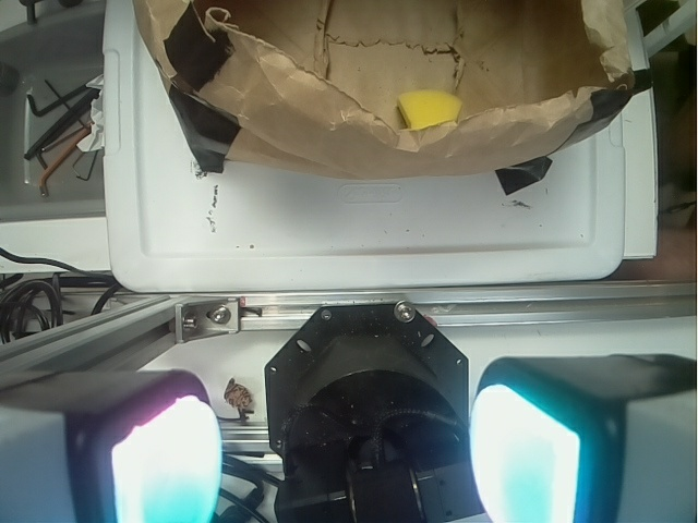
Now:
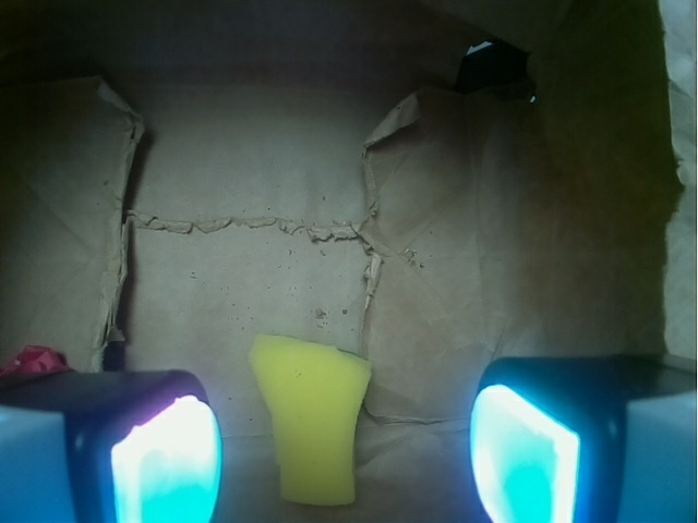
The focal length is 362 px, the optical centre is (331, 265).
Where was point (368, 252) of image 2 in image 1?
[456, 59]
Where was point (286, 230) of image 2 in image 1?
[409, 46]
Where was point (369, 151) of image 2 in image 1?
out of view
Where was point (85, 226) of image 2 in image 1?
[302, 40]
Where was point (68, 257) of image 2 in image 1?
[293, 56]
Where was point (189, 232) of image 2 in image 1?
[357, 46]
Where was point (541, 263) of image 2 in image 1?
[557, 61]
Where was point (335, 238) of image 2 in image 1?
[437, 51]
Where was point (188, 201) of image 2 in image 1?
[356, 28]
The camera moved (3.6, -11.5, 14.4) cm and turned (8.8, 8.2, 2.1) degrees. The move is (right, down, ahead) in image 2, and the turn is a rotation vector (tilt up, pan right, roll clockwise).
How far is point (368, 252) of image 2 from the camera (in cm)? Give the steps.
Match in image 1: (456, 59)
Lens distortion: too large to triangulate
Depth ≈ 16.4 cm
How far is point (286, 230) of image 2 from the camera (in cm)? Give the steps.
Match in image 1: (409, 46)
Lens distortion: too large to triangulate
Depth ≈ 16.3 cm
